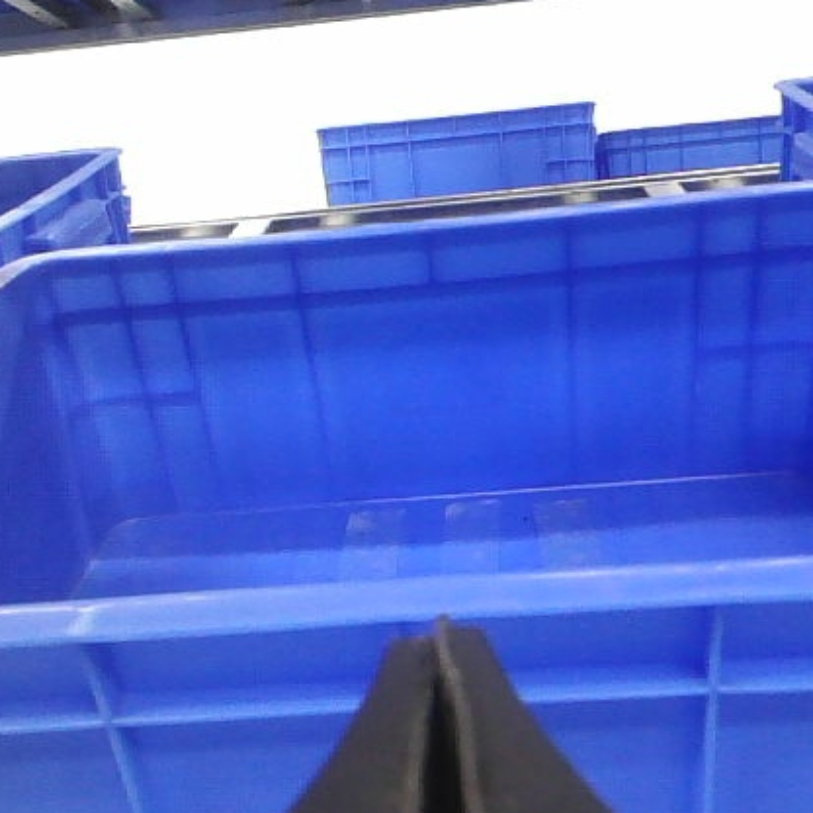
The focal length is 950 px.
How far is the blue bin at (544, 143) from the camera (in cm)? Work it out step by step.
Physical size ≈ 40.2 cm
Edge pixels: (324, 167), (594, 141)
Size in the image = √((594 - 324)² + (167 - 141)²) = 271 px
Depth = focal length × physical size / size in the image = 950 × 40.2 / 271 = 140.9 cm
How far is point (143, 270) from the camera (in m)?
0.489
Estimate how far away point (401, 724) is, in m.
0.090
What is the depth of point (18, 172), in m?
0.785
